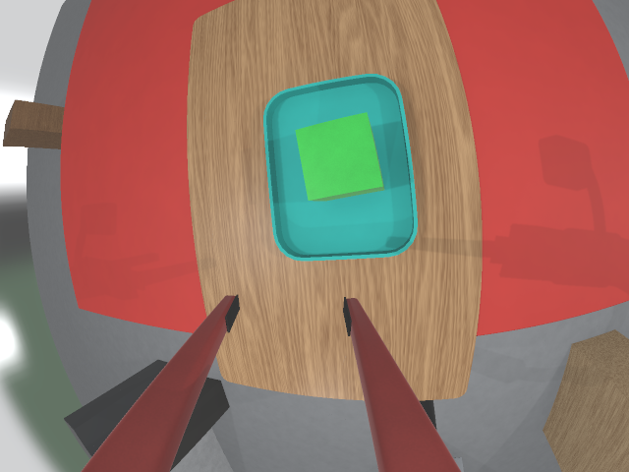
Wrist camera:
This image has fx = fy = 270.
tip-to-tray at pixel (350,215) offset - 0.05m to the right, 0.02m up, 0.13m forward.
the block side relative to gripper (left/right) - Right.
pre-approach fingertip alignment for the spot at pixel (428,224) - 0.13m to the right, 0.02m up.
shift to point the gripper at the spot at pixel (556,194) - 0.27m to the right, 0.06m up.
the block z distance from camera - 0.20m.
